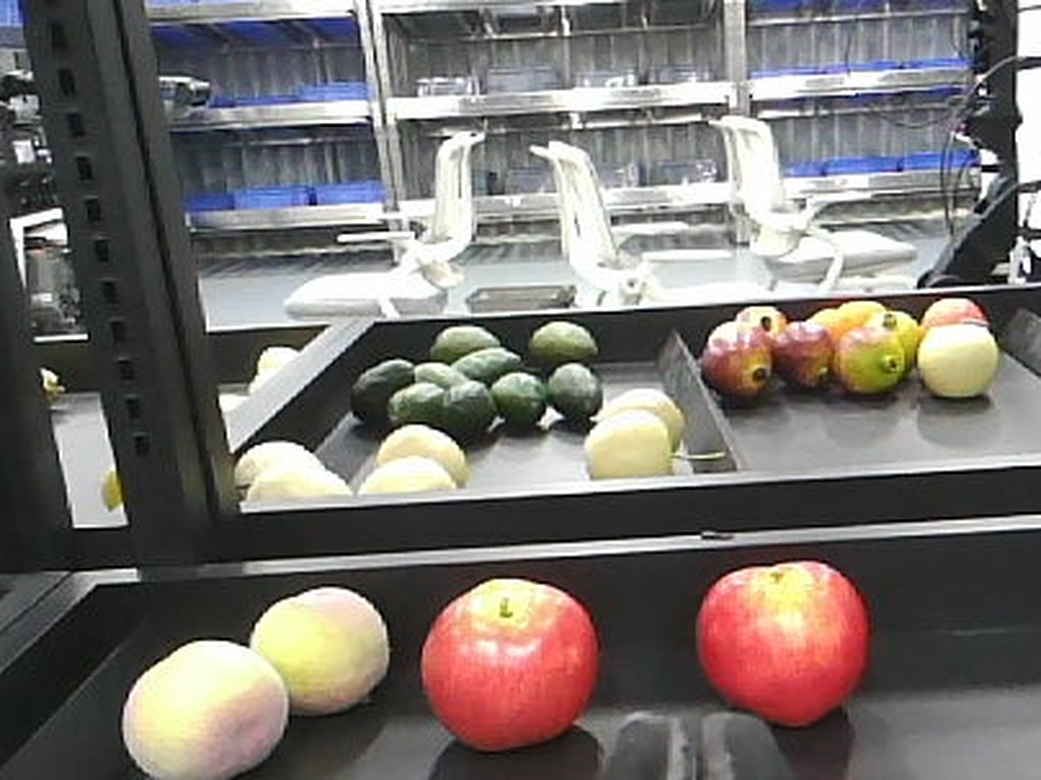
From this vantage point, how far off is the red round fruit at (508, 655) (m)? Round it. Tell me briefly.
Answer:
The depth is 0.68 m.
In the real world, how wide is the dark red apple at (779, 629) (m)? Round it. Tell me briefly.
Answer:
0.09 m, roughly.
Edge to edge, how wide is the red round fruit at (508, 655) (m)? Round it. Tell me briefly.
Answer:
Best guess: 0.10 m.
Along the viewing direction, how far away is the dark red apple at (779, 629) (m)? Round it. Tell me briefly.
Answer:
Roughly 0.69 m.
